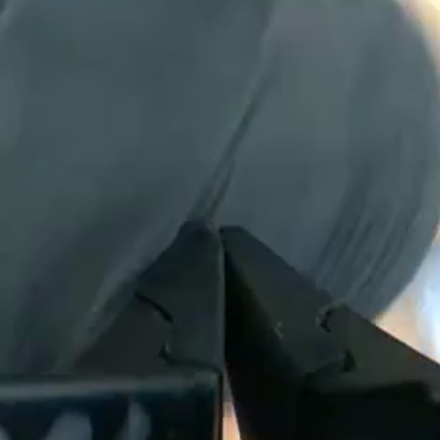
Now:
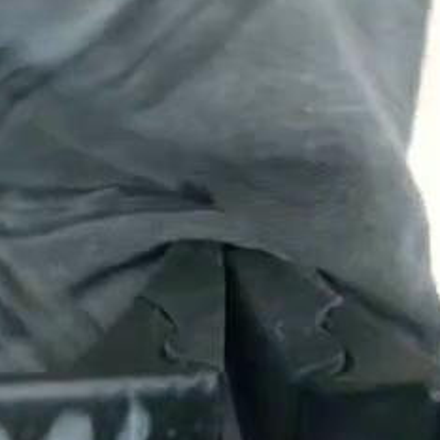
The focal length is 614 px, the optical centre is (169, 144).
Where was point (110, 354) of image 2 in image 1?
on the gripper
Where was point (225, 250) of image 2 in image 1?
on the gripper
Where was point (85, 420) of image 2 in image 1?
on the gripper
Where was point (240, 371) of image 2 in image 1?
on the gripper
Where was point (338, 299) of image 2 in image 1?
on the gripper
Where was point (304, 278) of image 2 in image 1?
on the gripper
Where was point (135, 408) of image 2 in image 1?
on the gripper
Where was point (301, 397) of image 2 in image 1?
on the gripper
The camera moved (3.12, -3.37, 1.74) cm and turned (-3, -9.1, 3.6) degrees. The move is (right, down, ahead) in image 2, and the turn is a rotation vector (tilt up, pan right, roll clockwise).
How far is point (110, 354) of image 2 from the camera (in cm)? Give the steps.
Same point in image 1: it moves with the camera, so can't triangulate
Depth ≈ 6.2 cm
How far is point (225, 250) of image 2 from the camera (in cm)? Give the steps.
Same point in image 1: it moves with the camera, so can't triangulate
Depth ≈ 9.2 cm
